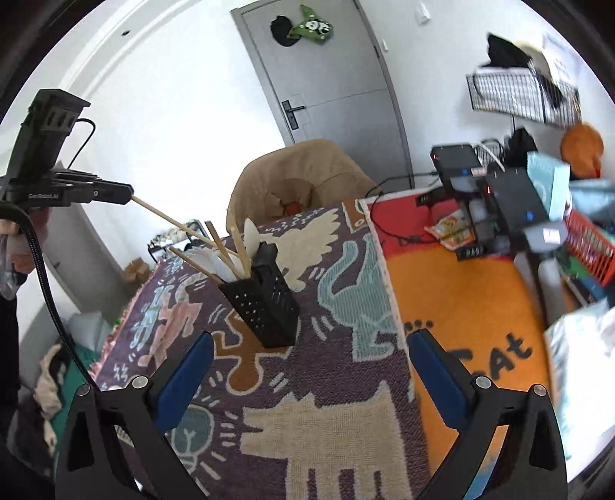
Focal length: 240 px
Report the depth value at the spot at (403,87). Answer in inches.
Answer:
42.4 inches
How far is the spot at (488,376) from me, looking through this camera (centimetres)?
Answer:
17.9 centimetres
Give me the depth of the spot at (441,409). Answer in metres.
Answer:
0.069 metres
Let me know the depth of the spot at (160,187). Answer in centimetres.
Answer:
179.8 centimetres
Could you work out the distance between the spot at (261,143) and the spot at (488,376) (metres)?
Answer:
1.836 metres
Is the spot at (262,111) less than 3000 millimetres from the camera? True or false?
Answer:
true
